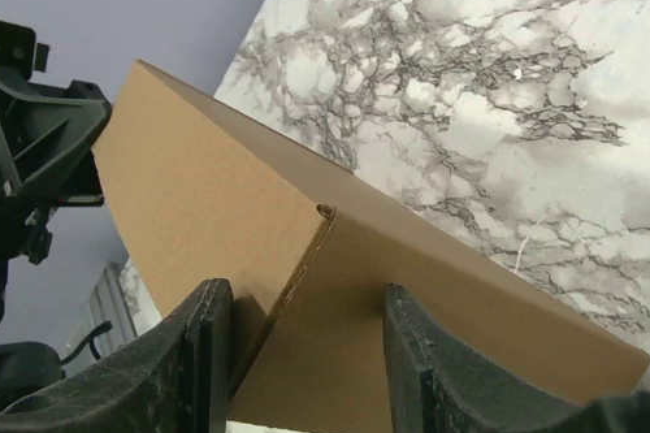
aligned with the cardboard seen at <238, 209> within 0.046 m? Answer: yes
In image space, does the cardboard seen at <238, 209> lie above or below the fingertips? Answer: The cardboard seen at <238, 209> appears above the fingertips in the photo.
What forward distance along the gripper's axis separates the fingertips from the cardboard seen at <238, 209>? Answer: Around 0.024 m to go.
